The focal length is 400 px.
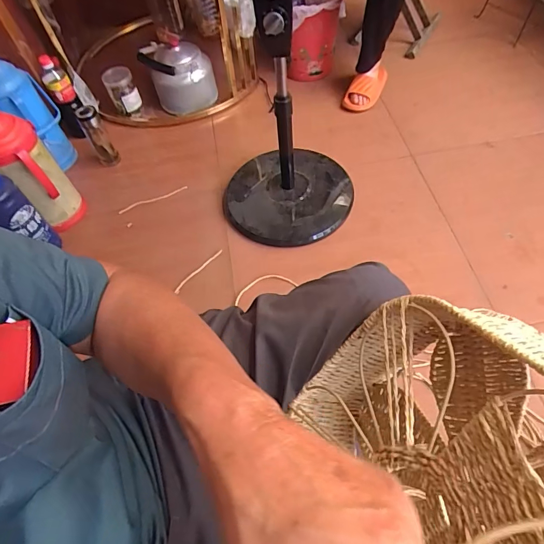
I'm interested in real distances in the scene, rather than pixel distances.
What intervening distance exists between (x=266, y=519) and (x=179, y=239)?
1012 millimetres

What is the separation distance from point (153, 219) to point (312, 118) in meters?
0.609

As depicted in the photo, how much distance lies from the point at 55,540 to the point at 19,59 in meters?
1.232

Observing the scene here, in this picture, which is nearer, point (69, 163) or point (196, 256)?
point (196, 256)

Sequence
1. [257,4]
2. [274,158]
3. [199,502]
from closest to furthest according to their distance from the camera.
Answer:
[199,502], [257,4], [274,158]

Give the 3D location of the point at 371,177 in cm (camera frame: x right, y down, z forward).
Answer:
(29.4, -27.9, 118.2)

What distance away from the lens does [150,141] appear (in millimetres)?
1316

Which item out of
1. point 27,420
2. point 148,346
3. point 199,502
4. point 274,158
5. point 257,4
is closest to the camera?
point 27,420

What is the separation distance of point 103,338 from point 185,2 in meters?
1.596

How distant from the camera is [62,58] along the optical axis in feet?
4.029

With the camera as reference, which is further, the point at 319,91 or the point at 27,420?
the point at 319,91

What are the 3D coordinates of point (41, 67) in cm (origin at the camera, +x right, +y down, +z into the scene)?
(-64.5, -57.4, 112.3)

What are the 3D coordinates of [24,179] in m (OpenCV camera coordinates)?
(-0.602, -0.226, 0.974)

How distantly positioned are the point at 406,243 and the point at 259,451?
1013 millimetres

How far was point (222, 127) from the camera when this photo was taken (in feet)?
4.265

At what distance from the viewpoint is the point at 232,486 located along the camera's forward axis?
0.610 feet

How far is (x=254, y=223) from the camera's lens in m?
1.234

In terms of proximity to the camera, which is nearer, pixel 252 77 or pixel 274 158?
pixel 274 158

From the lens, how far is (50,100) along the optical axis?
113.1cm

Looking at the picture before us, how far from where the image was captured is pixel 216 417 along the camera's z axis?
0.213 meters

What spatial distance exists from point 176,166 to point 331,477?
1192 millimetres

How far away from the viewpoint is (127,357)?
302mm

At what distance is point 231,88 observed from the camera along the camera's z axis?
1.386 metres
